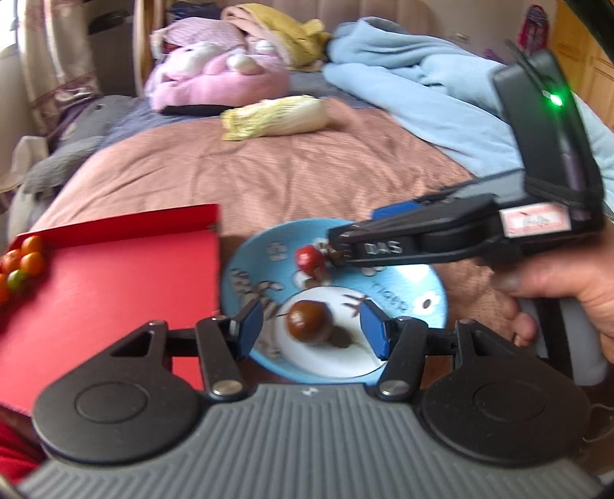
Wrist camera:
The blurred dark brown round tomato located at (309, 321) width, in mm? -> 38 millimetres wide.
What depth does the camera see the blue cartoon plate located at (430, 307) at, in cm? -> I'd say 24.5 centimetres.
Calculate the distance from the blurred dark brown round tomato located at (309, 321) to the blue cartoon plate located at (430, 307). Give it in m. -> roughly 0.117 metres
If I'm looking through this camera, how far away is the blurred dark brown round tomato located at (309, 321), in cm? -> Roughly 21.3 centimetres.
